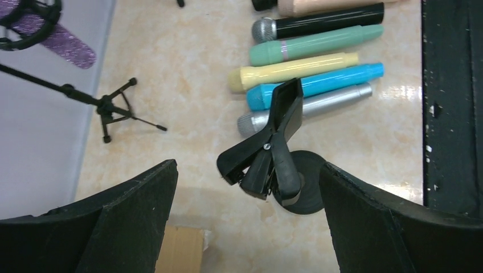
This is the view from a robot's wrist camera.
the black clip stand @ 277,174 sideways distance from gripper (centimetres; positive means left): -2
